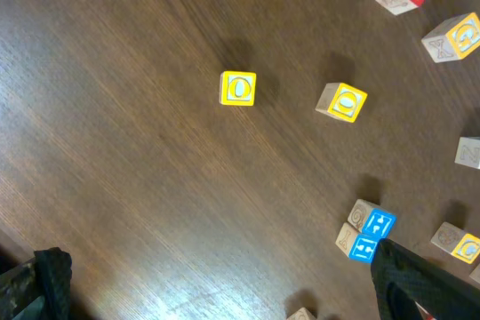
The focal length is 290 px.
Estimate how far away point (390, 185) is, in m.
0.334
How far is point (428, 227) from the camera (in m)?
0.349
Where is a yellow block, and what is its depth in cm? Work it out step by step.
Location: (236, 81)
Opposite edges: (220, 88), (254, 88)
Span in pixels = 254 - 220 = 34 px
Actual span ≈ 3.2 cm
Depth = focal length * actual span / span in pixels = 290 * 3.2 / 34 = 27.3 cm
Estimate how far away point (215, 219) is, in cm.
32.9
